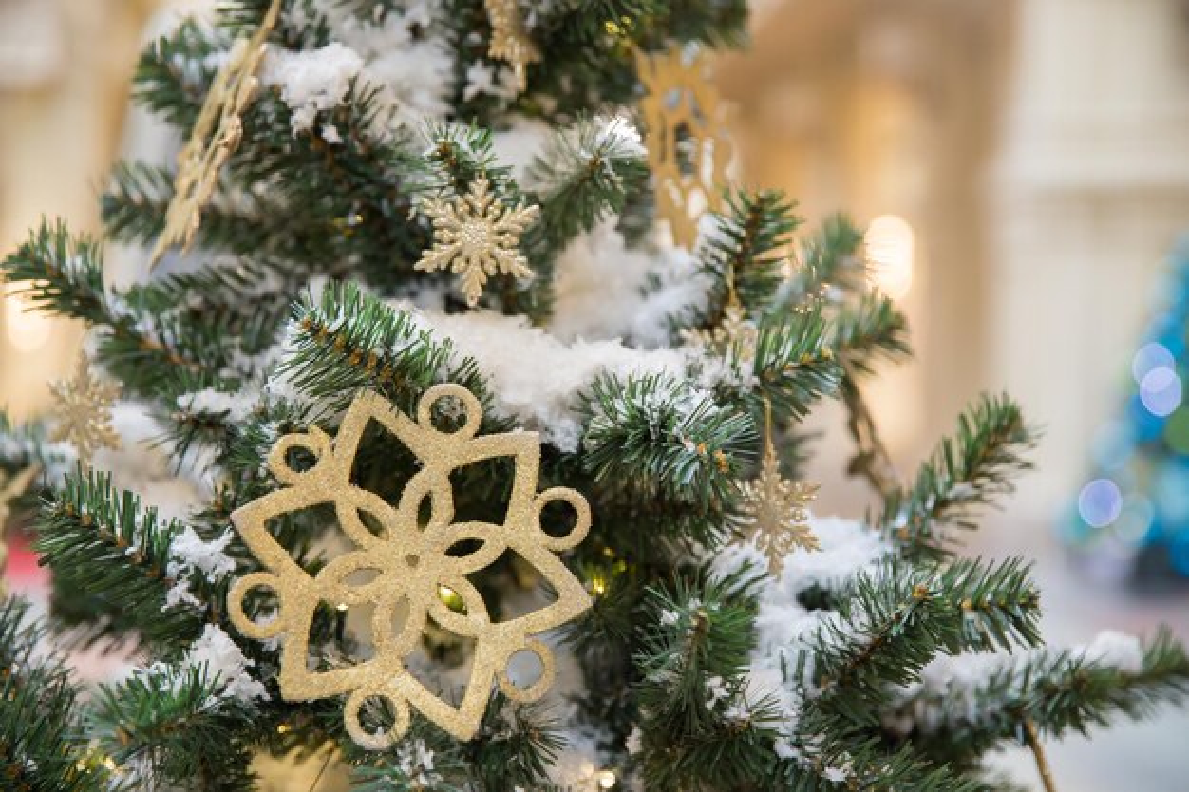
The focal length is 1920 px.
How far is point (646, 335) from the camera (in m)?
0.895
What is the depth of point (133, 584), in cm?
76.9
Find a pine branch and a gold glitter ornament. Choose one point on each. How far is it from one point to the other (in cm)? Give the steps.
Pine branch: at (916, 627), depth ~ 76.7 cm
Gold glitter ornament: at (407, 565), depth ~ 75.8 cm
Difference across the image ~ 20.4 cm
Depth difference = 76.7 - 75.8 = 0.9 cm
Total distance = sqrt(difference across the image**2 + depth difference**2) = sqrt(20.4**2 + 0.9**2) = 20.4 cm
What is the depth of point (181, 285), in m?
0.923
